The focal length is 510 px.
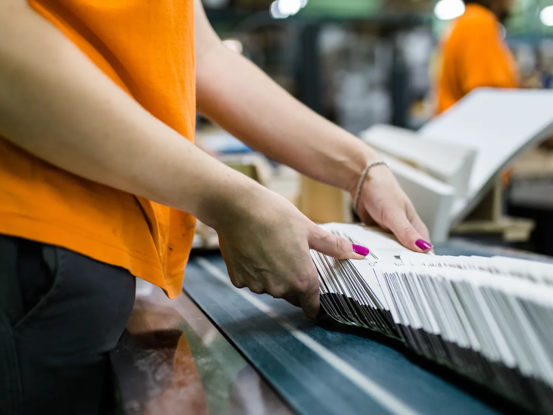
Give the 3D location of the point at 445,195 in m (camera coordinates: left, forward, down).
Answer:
(-0.37, 1.12, -0.03)

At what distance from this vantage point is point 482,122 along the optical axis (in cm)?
152

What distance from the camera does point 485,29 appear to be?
2178mm

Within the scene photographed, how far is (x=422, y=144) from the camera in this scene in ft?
4.57

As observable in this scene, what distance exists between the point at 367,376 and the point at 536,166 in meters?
3.01

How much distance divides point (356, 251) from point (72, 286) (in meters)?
0.33

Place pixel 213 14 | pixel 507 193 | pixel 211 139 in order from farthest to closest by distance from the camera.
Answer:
pixel 213 14
pixel 507 193
pixel 211 139

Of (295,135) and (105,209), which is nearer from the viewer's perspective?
(105,209)

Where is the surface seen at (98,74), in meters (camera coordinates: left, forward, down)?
(0.16, 0.47, -0.12)

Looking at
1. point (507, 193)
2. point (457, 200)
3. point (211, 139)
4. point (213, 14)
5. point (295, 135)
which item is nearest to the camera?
point (295, 135)

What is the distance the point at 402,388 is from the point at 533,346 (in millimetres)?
120

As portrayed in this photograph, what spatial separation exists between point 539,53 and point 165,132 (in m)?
4.92

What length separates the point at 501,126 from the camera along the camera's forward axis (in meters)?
1.44

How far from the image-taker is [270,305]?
2.41 ft

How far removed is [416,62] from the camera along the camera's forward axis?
14.2 feet

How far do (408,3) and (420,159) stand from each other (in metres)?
3.52

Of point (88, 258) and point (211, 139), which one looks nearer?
point (88, 258)

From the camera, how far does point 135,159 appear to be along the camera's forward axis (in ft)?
1.57

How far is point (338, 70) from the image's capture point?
4160 mm

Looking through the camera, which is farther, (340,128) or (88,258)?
(340,128)

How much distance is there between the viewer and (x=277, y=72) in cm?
411

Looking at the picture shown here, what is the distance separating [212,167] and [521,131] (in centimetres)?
111

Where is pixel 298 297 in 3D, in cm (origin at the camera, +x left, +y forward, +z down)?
(-3, 63, 11)
